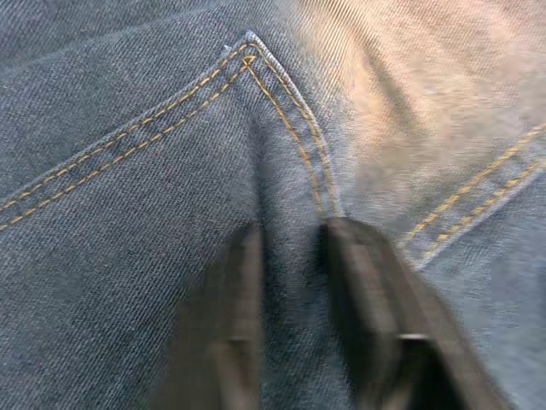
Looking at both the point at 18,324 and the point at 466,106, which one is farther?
the point at 466,106

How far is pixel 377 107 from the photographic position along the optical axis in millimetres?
107

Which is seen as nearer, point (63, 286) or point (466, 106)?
point (63, 286)

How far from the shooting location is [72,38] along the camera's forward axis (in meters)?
0.098

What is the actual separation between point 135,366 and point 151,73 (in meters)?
0.080

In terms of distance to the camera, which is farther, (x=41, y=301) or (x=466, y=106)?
(x=466, y=106)

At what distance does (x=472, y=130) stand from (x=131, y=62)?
0.110 meters

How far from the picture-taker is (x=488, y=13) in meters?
0.121

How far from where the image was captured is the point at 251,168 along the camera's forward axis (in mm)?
97

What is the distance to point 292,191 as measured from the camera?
95 mm

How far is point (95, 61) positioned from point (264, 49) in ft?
0.162

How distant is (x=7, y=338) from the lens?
0.261 ft

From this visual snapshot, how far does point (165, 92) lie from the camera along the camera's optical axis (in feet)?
0.315

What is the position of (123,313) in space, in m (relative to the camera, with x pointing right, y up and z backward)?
(-0.039, -0.028, -0.086)

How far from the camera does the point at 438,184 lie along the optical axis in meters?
0.105

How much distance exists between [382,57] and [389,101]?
1.6 cm

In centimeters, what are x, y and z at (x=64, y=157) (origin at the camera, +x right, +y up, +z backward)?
(-5.7, 1.2, -9.1)

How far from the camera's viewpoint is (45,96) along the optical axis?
0.093 meters

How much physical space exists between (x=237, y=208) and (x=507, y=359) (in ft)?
0.304

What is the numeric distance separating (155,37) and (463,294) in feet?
0.396

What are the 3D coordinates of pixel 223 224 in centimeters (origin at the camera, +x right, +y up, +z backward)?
(-1.4, -0.6, -9.3)
